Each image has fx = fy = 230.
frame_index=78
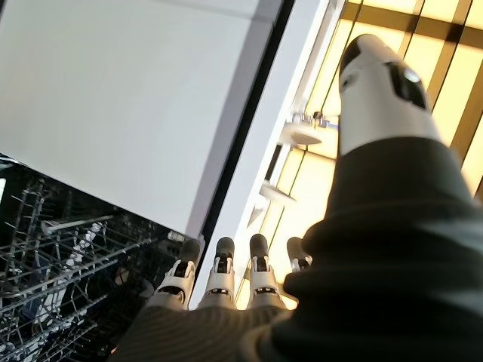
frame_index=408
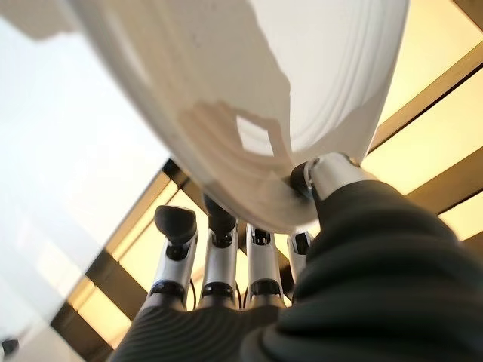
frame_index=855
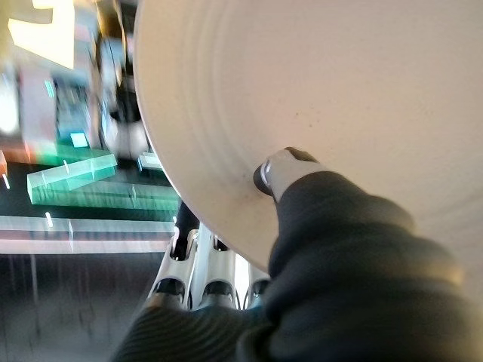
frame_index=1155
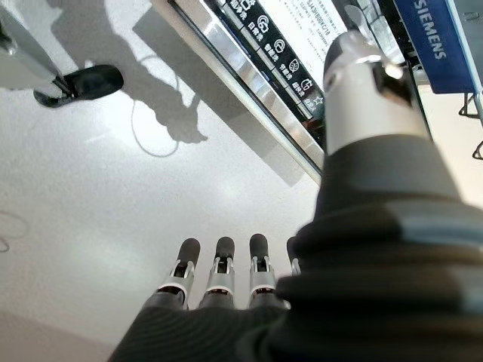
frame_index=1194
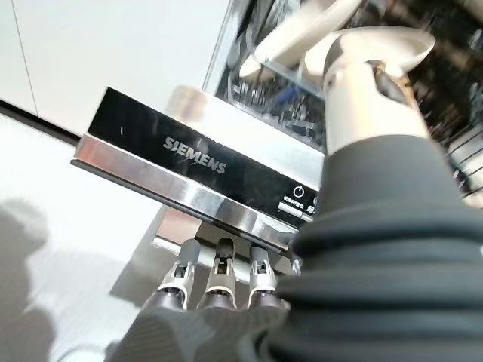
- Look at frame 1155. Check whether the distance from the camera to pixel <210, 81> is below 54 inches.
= yes
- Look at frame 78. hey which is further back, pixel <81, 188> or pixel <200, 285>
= pixel <81, 188>
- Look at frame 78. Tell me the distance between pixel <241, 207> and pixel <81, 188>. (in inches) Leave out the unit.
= 12.0
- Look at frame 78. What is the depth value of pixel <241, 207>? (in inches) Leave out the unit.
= 14.2
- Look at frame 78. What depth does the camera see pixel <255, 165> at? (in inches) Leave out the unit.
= 14.0
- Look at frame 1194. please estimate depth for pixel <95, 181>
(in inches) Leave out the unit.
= 24.5
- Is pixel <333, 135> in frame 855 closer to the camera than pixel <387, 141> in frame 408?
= yes
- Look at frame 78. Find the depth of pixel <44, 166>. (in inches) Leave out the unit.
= 17.7
